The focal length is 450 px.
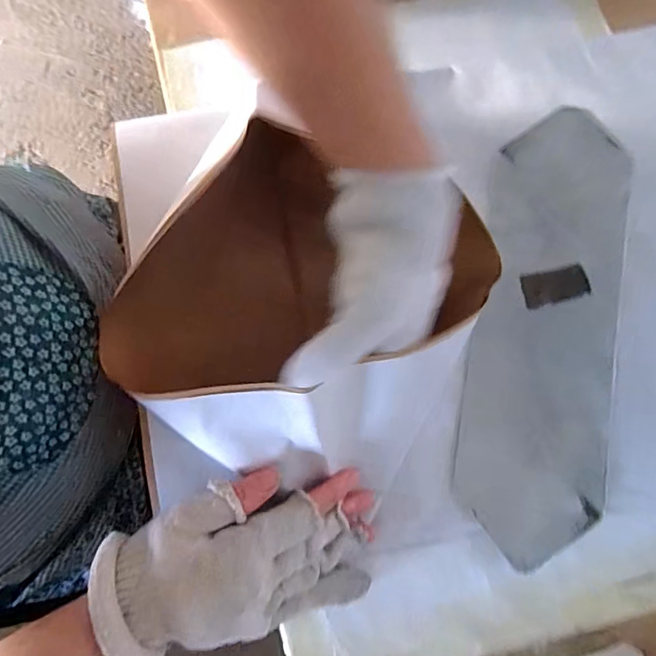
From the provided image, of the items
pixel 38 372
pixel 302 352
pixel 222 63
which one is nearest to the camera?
pixel 302 352

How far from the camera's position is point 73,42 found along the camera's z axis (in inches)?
46.15

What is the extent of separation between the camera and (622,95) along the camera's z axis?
35.1cm

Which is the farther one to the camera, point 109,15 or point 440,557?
point 109,15

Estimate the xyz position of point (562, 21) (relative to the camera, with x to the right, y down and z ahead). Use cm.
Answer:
(20.0, -26.2, 38.4)

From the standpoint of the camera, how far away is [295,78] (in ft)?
0.611

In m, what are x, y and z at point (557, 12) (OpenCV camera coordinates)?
(0.199, -0.273, 0.389)

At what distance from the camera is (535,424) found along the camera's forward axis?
31.3cm

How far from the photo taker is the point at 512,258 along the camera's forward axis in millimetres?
339

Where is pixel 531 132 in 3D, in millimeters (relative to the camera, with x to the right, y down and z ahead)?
(161, -154, 356)

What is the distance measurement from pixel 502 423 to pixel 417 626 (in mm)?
145

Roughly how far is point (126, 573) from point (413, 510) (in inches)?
7.12

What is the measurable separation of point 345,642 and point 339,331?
0.214 meters

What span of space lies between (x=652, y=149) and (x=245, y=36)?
31.6 cm

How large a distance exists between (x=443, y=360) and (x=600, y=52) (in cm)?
29.2

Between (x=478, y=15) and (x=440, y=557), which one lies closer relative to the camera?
(x=440, y=557)

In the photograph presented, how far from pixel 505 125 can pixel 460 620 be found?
36.3cm

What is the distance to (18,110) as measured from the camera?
1.151m

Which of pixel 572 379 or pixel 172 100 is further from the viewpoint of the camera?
pixel 172 100

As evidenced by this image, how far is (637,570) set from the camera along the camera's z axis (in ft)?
0.969

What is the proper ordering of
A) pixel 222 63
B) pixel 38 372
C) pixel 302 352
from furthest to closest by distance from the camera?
1. pixel 222 63
2. pixel 38 372
3. pixel 302 352

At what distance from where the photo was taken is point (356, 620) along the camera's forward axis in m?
0.297

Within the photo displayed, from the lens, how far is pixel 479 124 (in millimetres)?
364
